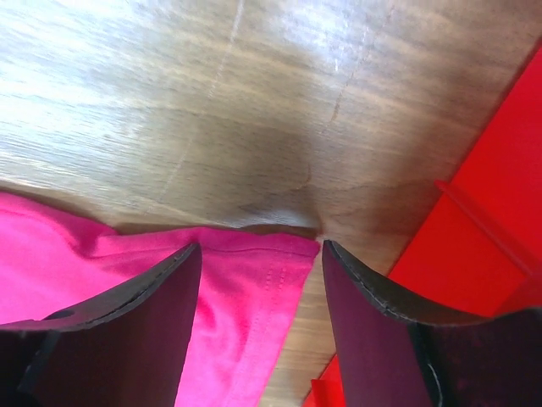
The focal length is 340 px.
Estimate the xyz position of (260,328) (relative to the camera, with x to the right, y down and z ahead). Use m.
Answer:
(-0.007, 0.069, 0.187)

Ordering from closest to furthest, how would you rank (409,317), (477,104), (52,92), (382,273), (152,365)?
(409,317) < (152,365) < (52,92) < (477,104) < (382,273)

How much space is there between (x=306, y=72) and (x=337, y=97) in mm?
15

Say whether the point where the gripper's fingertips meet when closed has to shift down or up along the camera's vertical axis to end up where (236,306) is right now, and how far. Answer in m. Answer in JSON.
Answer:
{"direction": "down", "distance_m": 0.033}

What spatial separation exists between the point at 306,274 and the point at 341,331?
56 mm

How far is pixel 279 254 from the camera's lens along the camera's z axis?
158mm

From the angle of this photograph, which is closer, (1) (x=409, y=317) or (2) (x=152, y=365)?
(1) (x=409, y=317)

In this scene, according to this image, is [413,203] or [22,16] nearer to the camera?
[22,16]

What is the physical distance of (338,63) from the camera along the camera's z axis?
0.382ft

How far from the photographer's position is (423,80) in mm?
124

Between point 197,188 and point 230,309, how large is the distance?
0.071 metres

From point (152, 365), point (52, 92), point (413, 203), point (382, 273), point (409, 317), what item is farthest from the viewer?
point (382, 273)

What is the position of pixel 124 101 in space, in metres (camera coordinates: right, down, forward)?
(-0.051, -0.036, 0.115)

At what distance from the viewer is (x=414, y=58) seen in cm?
11.9

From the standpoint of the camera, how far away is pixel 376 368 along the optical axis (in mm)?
74

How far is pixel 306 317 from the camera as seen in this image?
0.191 m

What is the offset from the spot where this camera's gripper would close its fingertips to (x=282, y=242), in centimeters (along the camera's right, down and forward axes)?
(1.0, -0.3, 0.6)

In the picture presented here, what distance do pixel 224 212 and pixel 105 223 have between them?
5.0cm

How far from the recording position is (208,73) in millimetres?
113

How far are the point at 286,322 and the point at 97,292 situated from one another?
0.099 metres

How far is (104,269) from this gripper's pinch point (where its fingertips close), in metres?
0.071

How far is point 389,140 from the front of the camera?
13.6cm

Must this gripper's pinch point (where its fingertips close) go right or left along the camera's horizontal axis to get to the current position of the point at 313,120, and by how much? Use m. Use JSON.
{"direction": "right", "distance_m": 0.021}

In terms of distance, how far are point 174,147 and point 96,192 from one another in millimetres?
37

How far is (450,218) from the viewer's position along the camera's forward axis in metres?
0.137

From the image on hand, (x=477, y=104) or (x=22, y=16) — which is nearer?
(x=22, y=16)

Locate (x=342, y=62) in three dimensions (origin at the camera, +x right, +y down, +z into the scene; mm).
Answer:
(24, -50, 117)
